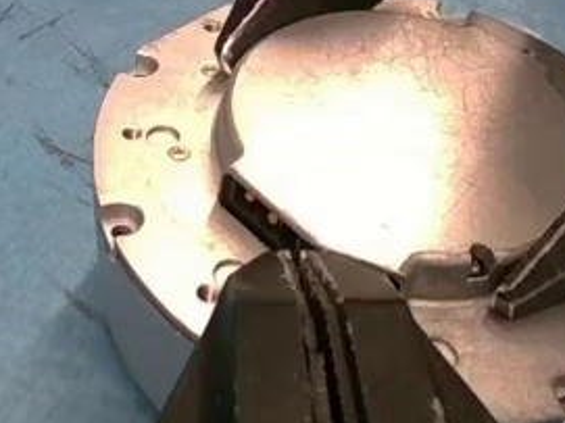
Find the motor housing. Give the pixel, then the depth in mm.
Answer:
(155,355), 113 mm

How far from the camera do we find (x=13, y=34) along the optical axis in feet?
0.682

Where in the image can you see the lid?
(395,123)

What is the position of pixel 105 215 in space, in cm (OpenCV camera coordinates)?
(-2.5, 0.1, 11.4)

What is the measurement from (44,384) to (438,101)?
0.253ft

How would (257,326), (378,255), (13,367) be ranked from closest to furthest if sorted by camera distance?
(257,326) < (378,255) < (13,367)

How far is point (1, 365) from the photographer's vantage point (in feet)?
0.433

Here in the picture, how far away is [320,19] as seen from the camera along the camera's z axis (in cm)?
13.8

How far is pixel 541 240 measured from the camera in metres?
0.109

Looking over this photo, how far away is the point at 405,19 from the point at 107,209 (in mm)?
62

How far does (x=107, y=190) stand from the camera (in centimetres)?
11.6

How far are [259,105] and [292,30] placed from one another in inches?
0.78

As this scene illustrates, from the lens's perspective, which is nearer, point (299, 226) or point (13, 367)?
point (299, 226)

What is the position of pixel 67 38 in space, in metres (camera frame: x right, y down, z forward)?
(-0.056, -0.045, 0.209)

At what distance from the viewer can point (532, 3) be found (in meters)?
0.262

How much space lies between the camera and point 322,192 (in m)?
0.112

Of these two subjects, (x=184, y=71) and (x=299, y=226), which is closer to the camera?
(x=299, y=226)

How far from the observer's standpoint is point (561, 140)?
127 mm

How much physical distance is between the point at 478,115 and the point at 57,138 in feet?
0.309
